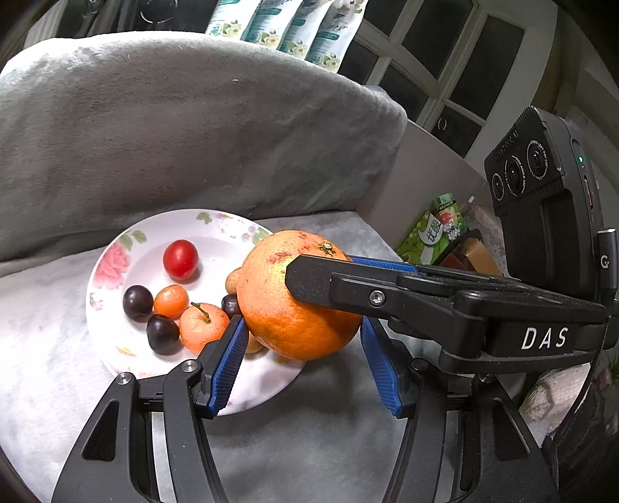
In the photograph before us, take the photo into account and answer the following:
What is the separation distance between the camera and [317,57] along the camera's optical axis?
0.321 m

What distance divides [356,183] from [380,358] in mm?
292

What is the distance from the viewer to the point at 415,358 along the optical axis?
0.254ft

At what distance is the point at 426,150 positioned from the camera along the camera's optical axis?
399 mm

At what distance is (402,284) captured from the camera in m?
0.071

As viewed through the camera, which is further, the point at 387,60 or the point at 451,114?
the point at 451,114

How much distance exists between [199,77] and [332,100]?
0.143 m

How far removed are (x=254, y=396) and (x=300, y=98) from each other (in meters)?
0.248

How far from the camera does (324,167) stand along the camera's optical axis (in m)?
0.280

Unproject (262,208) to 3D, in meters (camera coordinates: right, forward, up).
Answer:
(-0.050, 0.273, 0.057)

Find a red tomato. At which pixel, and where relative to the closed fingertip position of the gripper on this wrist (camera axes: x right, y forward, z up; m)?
(180, 259), offset (-0.098, 0.039, 0.033)

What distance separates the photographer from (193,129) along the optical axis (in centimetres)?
15.9

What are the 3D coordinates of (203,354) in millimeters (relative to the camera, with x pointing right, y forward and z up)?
(-41, 84, -39)

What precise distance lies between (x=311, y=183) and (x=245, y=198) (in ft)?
0.289

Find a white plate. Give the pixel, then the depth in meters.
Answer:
(116,271), 0.141 meters

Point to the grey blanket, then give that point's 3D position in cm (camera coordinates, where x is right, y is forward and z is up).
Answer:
(194, 136), at (-9.2, 16.3, 10.0)

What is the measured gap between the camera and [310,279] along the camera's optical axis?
0.093 meters

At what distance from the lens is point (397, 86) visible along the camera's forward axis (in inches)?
44.56

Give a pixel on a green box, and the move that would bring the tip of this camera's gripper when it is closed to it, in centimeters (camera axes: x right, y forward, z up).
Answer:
(437,228), offset (37.4, 46.3, 11.5)

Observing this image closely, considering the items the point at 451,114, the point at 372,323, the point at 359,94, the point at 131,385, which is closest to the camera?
the point at 131,385

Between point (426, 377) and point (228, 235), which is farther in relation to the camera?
point (228, 235)
